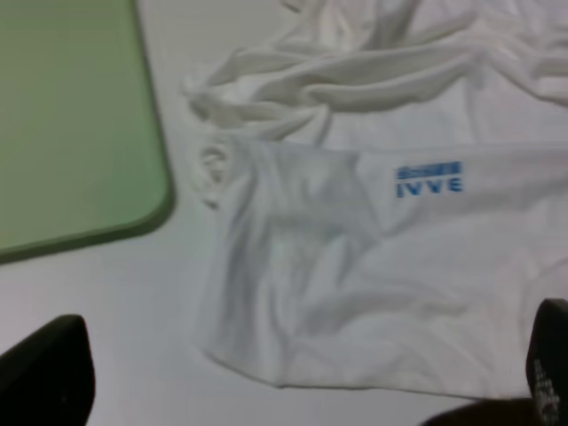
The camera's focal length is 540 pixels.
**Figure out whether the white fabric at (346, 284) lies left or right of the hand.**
right

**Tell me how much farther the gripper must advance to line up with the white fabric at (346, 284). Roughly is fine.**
approximately 23 cm

